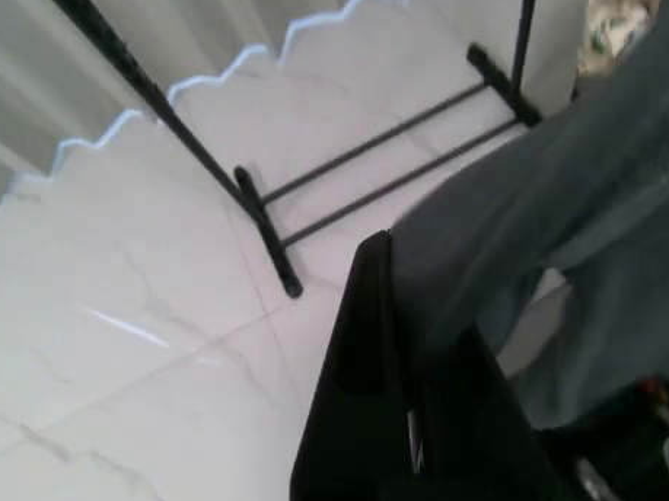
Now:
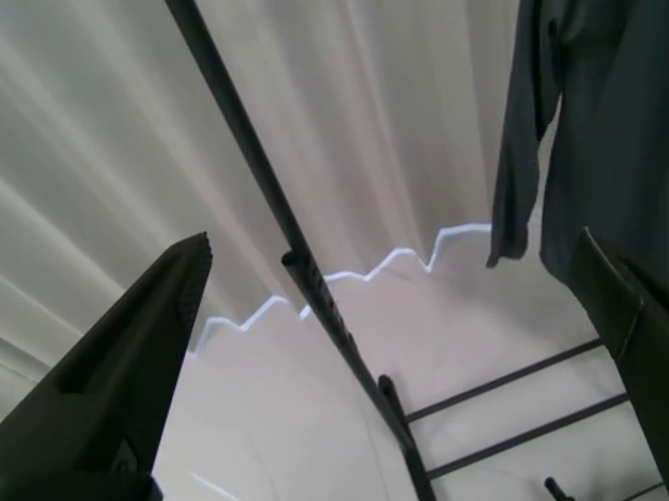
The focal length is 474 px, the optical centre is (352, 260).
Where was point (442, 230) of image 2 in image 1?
[292, 23]
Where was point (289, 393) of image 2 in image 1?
[152, 198]
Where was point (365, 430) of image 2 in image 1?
[226, 217]
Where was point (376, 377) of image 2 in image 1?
[230, 170]
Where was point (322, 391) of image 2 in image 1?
[184, 191]
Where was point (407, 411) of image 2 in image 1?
[262, 195]
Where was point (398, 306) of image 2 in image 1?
[252, 104]
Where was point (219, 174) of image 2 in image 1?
out of view
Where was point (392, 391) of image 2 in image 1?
[248, 179]
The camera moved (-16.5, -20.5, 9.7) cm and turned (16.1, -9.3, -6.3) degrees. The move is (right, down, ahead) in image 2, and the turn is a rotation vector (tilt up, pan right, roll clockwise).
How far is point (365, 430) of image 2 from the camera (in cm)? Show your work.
Same point in image 1: (226, 217)
Lens distortion: small
Corrected for the turn = (226, 217) rotated by (-16.1, 9.3, 6.3) degrees = (303, 341)
Parallax in y = 341 - 430 = -89 px
Pixels from centre = 341 - 260 = 81 px
Depth = (focal length * move down - pixels from centre * move ahead) / parallax = (474 * (-20.5) - 81 * 9.7) / (-89) = (-9717 - 785.7) / (-89) = -10502.7 / (-89) = 118.0 cm
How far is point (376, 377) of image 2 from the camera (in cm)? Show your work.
Same point in image 1: (230, 170)
Lens distortion: small
Corrected for the turn = (230, 170) rotated by (-16.1, 9.3, 6.3) degrees = (314, 297)
Parallax in y = 297 - 377 = -80 px
Pixels from centre = 297 - 260 = 37 px
Depth = (focal length * move down - pixels from centre * move ahead) / parallax = (474 * (-20.5) - 37 * 9.7) / (-80) = (-9717 - 358.9) / (-80) = -10075.9 / (-80) = 125.9 cm
